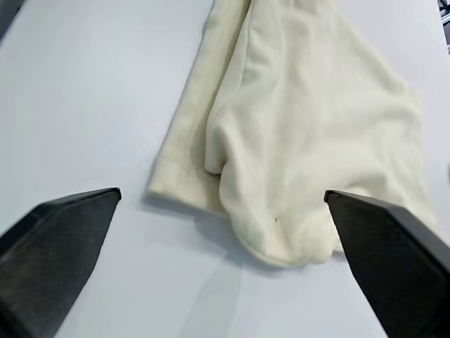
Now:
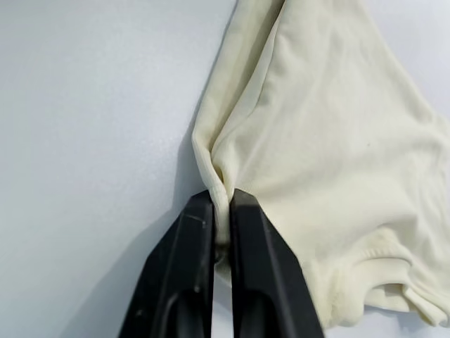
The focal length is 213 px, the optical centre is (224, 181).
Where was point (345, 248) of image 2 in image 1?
[322, 208]
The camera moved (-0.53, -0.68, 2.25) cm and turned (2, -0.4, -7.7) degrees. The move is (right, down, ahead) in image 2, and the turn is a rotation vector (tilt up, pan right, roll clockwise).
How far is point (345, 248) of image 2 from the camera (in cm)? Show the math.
In image 1: (322, 208)
Lens distortion: small
Corrected for the turn = (322, 208) rotated by (-2, 0.4, 7.7) degrees = (319, 229)
Shift in x = 319 - 345 = -26 px
Pixels from centre = 319 - 224 = 95 px
Depth = (focal length * move right - pixels from centre * move ahead) / shift = (213 * (-0.53) - 95 * 2.25) / (-26) = (-112.89 - 213.75) / (-26) = -326.64 / (-26) = 12.6 cm
